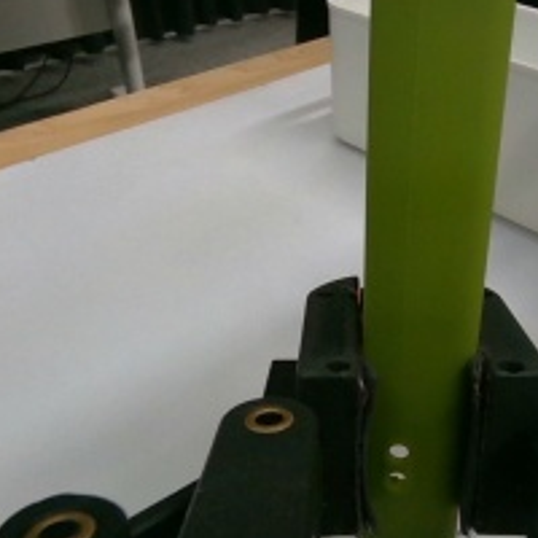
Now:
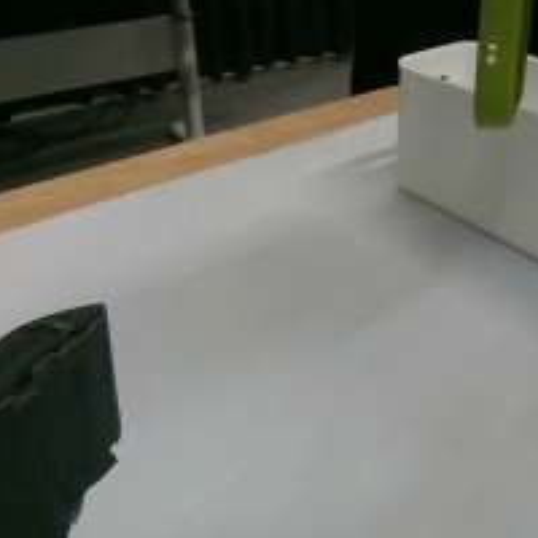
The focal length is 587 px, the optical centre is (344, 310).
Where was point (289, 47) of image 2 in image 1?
[231, 2]
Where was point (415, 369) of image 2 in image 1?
hidden
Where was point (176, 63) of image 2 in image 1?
[110, 22]
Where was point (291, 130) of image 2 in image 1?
[224, 83]
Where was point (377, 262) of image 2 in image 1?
[314, 218]
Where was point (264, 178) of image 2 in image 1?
[192, 135]
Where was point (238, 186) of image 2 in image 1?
[162, 144]
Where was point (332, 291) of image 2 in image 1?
[264, 252]
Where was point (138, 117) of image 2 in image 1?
[75, 82]
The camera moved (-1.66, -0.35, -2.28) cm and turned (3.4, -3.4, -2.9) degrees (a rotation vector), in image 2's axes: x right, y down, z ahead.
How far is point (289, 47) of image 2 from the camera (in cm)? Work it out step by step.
Same point in image 1: (231, 2)
Lens distortion: small
With the camera's turn undone = (231, 2) rotated by (-3.4, 3.4, 2.9) degrees = (284, 43)
Shift in x = 284 - 289 = -5 px, too small to triangulate
Depth by eye ≈ 251.3 cm
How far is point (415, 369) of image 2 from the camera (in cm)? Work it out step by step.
Same point in image 1: hidden, so can't triangulate
Depth by eye ≈ 30.7 cm
